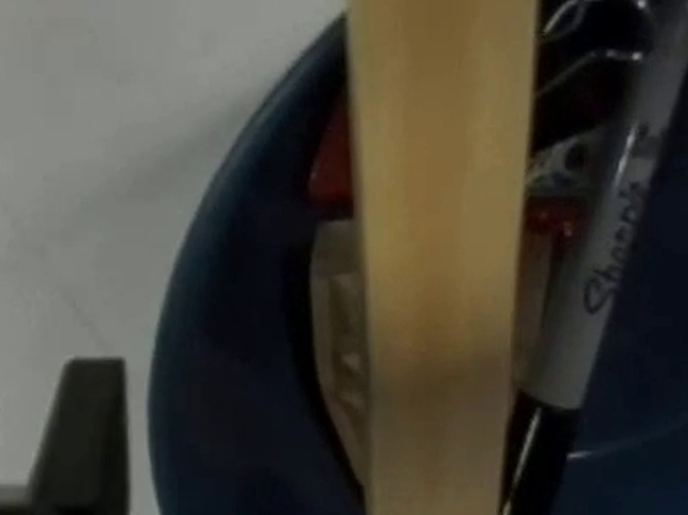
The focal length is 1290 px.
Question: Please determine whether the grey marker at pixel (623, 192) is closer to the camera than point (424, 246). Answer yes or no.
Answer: no

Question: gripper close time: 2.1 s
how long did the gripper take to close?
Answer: The gripper took 2.1 s to close.

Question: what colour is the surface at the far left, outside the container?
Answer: light grey or off-white

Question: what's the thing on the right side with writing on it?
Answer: a Sharpie marker

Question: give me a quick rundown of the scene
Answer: A dark blue rounded container sits on a pale surface, with a long light-wood strip running top to bottom across the view. A grey Sharpie with a black end lies to the right of the strip, and some red and metallic items are partly hidden behind it. A dark blurry shape shows at the lower left edge.

